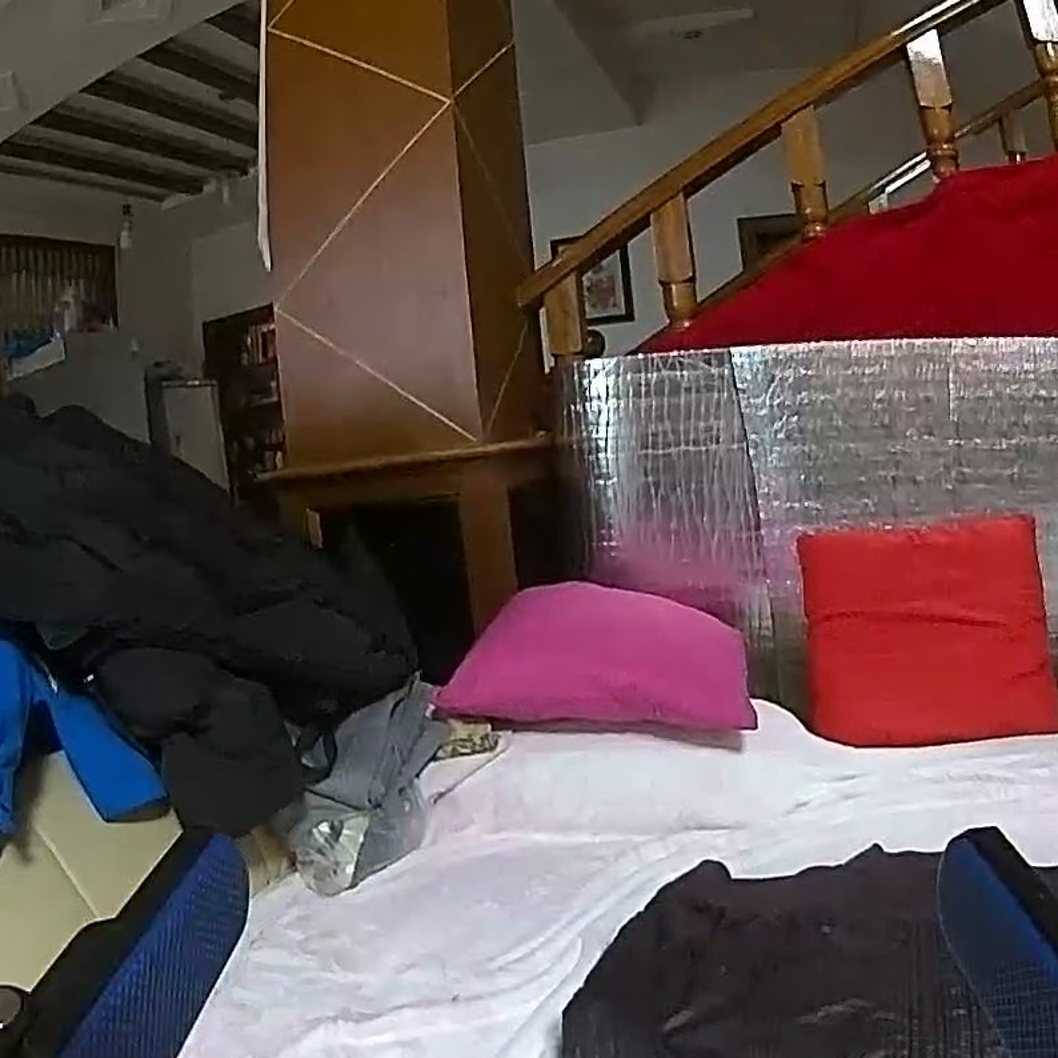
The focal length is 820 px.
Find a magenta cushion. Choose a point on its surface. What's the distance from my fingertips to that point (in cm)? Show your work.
Where the fingertips would meet: pixel (585, 810), depth ≈ 13.1 cm
Magenta cushion: pixel (572, 652), depth ≈ 102.3 cm
Forward = object depth - fingertip depth = 102.3 - 13.1 = 89.2 cm
Right of the fingertips ≈ -1.8 cm
Down from the fingertips ≈ 3.4 cm
Distance = √(forward² + right² + down²) = √(89.2² + (-1.8)² + 3.4²) = 89.3 cm
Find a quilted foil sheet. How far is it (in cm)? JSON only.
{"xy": [705, 460], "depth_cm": 134.3}
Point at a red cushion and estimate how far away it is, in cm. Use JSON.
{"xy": [926, 628], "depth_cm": 116.4}
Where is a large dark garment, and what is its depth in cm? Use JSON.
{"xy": [808, 1001], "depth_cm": 49.6}
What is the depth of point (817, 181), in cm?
124.2
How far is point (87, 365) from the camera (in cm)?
368.8
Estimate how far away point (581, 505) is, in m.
1.409
